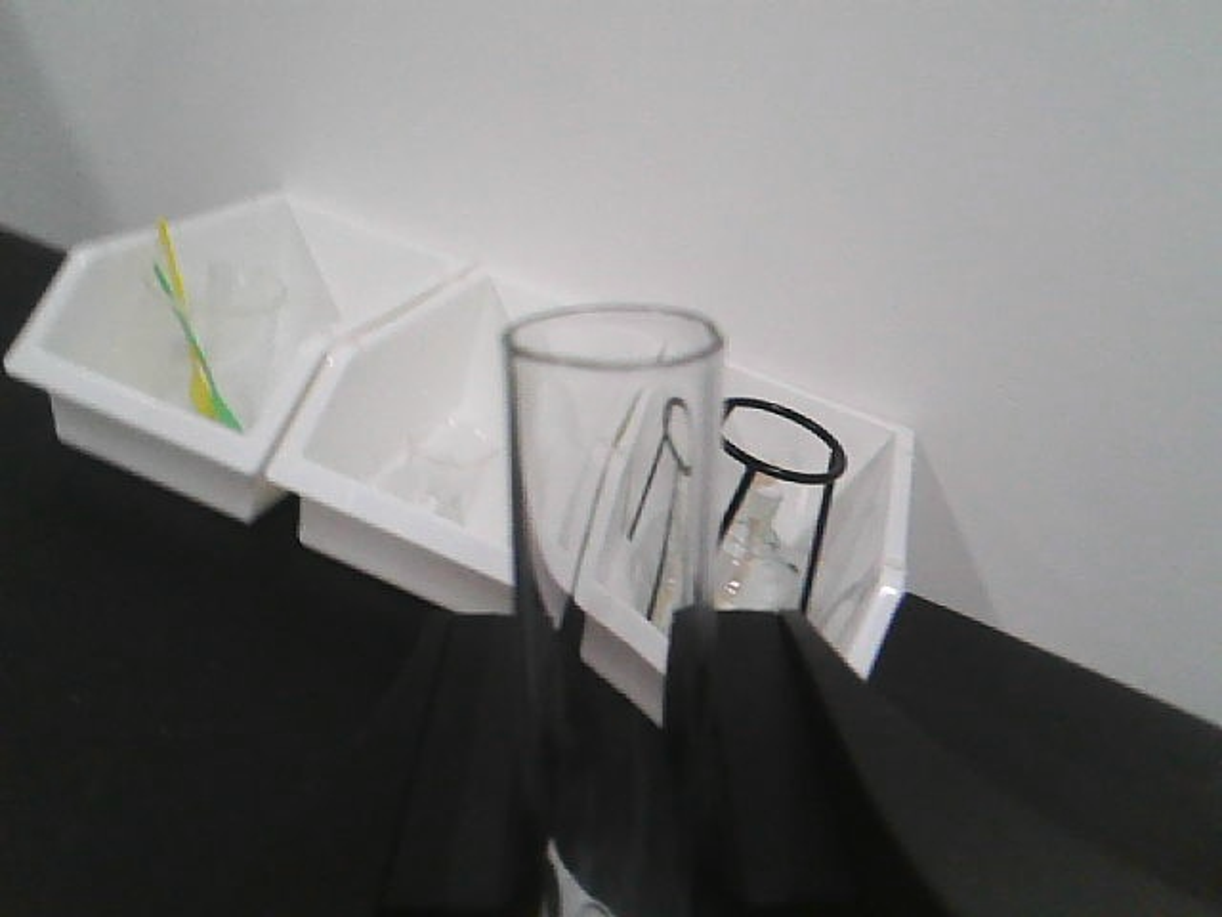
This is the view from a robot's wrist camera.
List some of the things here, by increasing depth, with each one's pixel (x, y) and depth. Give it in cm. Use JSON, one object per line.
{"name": "white plastic bin", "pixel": [350, 453], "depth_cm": 52.5}
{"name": "clear plastic bottle", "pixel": [753, 568], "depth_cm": 53.3}
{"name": "white plastic bin", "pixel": [111, 358], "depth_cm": 54.6}
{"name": "yellow and green toothbrush", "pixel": [207, 398], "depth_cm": 57.8}

